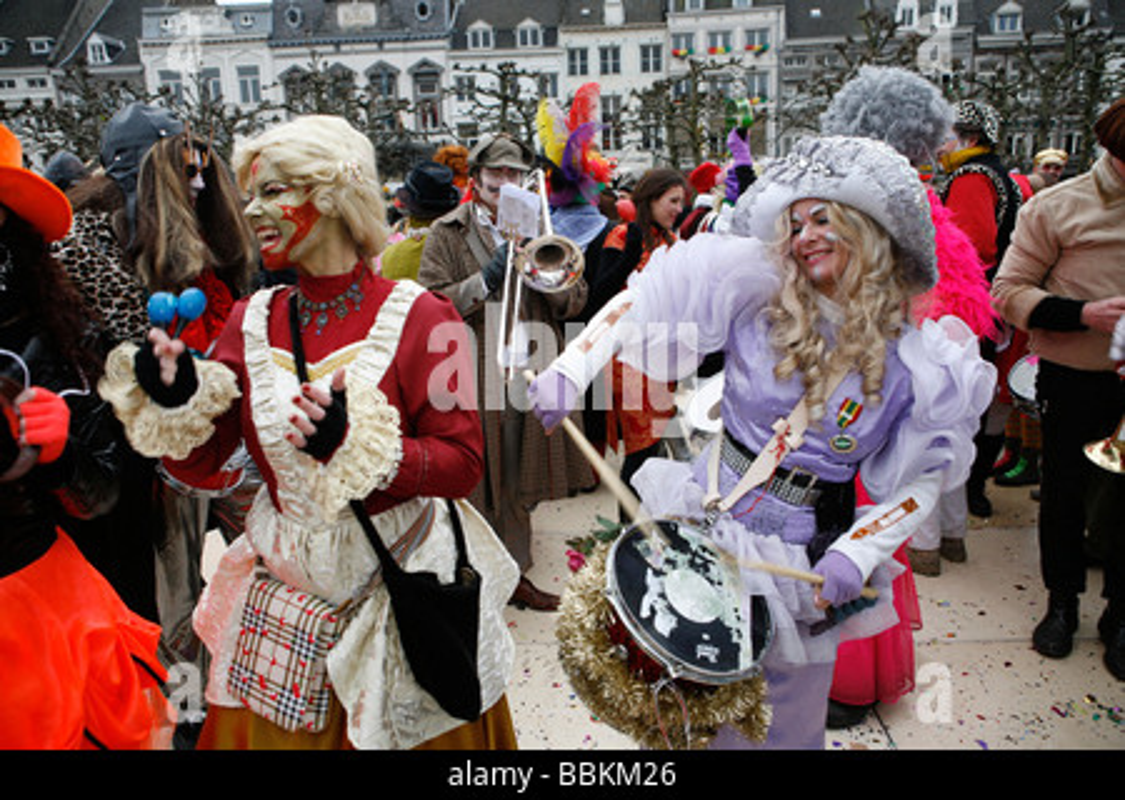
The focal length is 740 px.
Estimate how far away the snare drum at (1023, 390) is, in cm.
388.9
